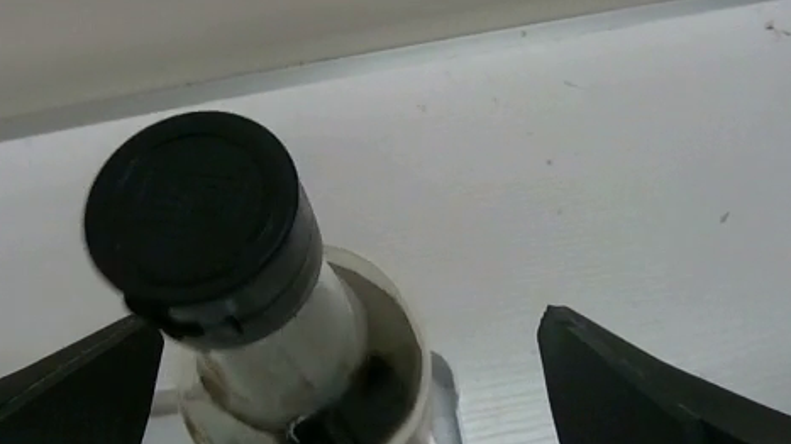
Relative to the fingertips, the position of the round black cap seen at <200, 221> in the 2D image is higher.
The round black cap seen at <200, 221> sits 6 centimetres from the gripper's fingertips.
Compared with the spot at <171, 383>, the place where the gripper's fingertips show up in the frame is higher.
